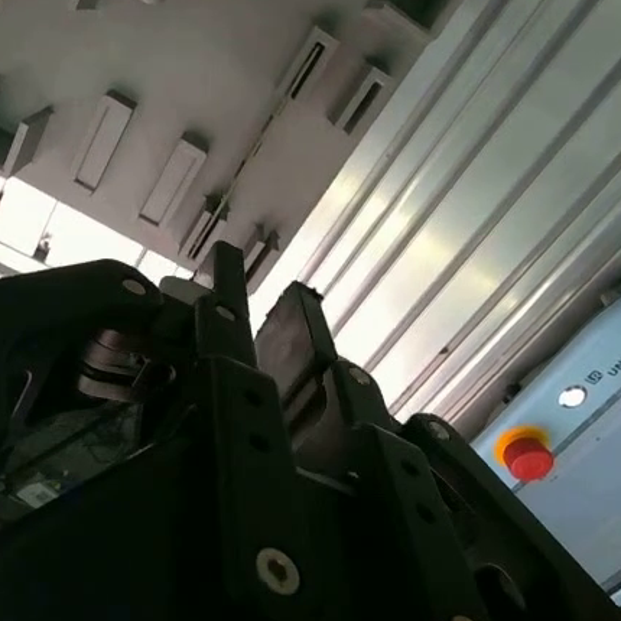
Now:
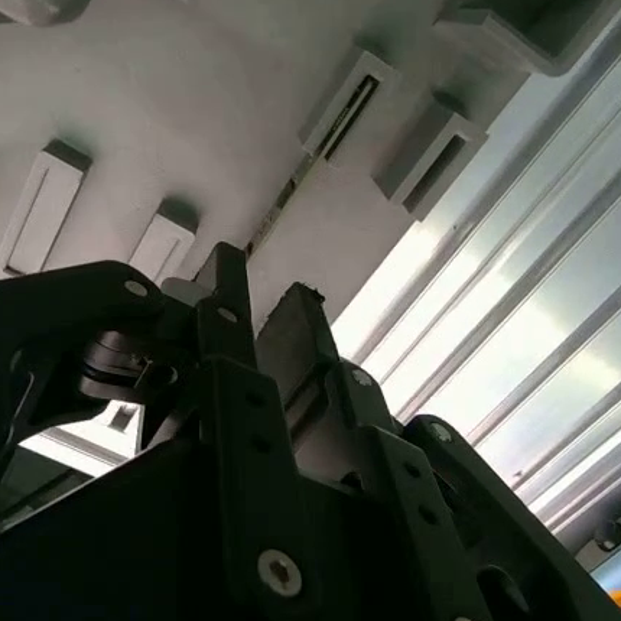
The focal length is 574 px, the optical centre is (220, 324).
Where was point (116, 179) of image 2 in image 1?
[152, 117]
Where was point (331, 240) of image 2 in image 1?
[299, 160]
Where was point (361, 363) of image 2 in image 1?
[324, 257]
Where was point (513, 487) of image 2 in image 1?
[442, 360]
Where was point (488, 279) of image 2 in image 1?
[411, 191]
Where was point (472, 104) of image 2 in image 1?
[391, 64]
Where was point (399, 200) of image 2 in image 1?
[340, 126]
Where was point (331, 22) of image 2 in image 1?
[295, 9]
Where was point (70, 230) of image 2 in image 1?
[119, 153]
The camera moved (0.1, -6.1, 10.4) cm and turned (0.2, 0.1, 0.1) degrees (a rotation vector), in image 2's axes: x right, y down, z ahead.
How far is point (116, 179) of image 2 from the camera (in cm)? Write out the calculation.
Same point in image 1: (152, 117)
Lens distortion: small
Corrected for the turn = (152, 117) rotated by (-0.2, -0.1, -0.1) degrees = (151, 119)
Shift in y = 119 - 179 = -60 px
Pixels from centre = 119 - 324 = -205 px
Depth = (focal length * move down - pixels from centre * move ahead) / shift = (574 * (-6.1) - (-205) * 10.4) / (-60) = (-3501.4 - (-2132)) / (-60) = -1369.4 / (-60) = 22.8 cm
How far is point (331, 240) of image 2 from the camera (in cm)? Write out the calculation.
Same point in image 1: (299, 160)
Lens distortion: small
Corrected for the turn = (299, 160) rotated by (-0.2, -0.1, -0.1) degrees = (298, 162)
Shift in y = 162 - 240 = -78 px
Pixels from centre = 162 - 324 = -162 px
Depth = (focal length * move down - pixels from centre * move ahead) / shift = (574 * (-6.1) - (-162) * 10.4) / (-78) = (-3501.4 - (-1684.8)) / (-78) = -1816.6 / (-78) = 23.3 cm
